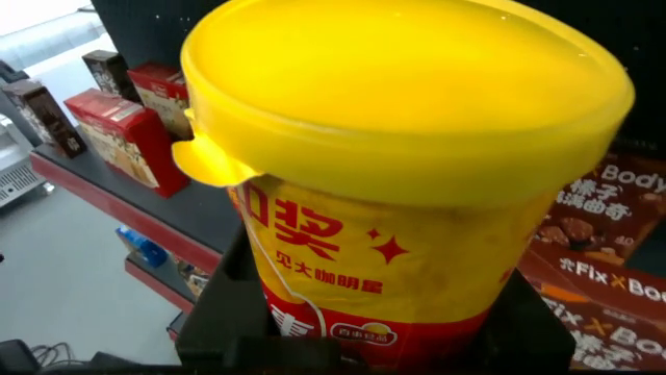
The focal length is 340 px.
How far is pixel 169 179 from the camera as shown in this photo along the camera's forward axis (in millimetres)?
588

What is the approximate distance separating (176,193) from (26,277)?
71.03 inches

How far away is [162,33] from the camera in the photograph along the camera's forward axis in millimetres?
711

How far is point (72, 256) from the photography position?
180.6cm

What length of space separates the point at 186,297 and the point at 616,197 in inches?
36.18

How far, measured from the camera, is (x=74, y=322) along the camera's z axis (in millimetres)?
1561

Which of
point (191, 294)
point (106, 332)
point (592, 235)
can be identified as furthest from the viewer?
point (106, 332)

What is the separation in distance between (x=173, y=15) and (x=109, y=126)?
0.932ft

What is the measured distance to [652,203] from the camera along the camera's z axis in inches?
13.14

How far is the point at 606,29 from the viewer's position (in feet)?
1.124

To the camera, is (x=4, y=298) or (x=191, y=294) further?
(x=4, y=298)

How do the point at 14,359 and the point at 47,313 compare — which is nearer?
the point at 14,359

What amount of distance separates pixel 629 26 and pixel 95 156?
0.906 m

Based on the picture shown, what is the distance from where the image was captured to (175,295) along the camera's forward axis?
912mm

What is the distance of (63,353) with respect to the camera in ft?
4.788

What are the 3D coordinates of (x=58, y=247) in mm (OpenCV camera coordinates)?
(-1492, 332, 1823)

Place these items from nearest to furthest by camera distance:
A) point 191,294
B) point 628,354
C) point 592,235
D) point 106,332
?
point 628,354 < point 592,235 < point 191,294 < point 106,332

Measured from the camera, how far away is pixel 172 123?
0.677 m

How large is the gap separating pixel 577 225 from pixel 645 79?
0.169 metres

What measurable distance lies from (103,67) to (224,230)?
1.630 feet

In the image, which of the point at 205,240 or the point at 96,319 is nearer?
the point at 205,240

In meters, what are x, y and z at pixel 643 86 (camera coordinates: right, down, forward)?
(0.334, -0.107, 0.351)

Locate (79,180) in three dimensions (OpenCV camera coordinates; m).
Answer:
(-0.508, -0.013, 0.673)
